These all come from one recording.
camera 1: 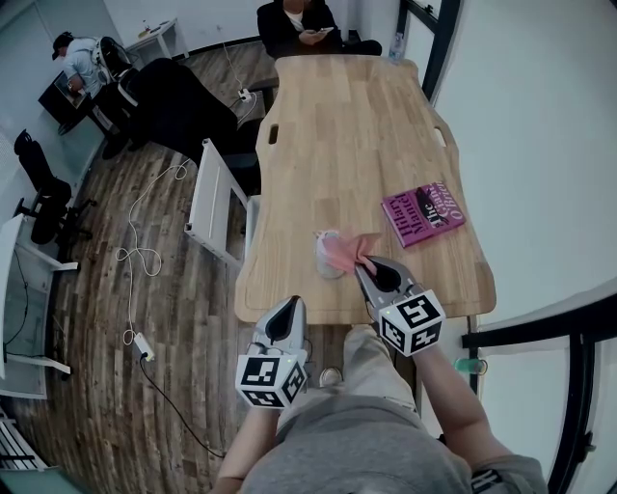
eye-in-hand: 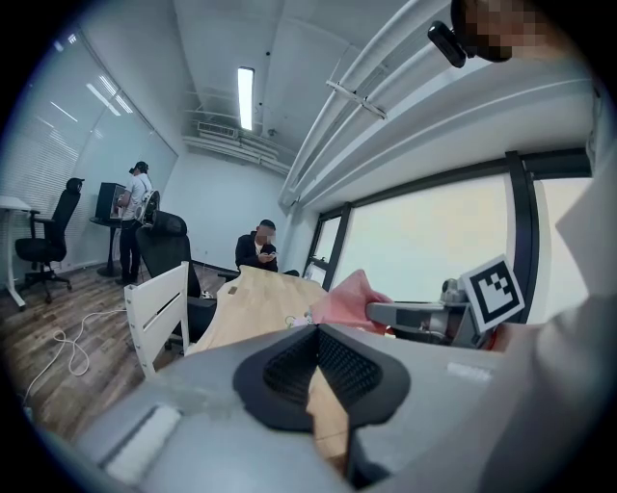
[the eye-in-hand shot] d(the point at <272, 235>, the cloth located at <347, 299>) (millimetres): 1465
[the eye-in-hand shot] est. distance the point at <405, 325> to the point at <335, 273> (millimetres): 1658
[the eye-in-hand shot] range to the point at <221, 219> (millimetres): 3051
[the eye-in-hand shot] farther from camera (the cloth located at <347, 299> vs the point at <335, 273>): point at <335, 273>
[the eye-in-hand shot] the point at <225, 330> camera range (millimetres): 369
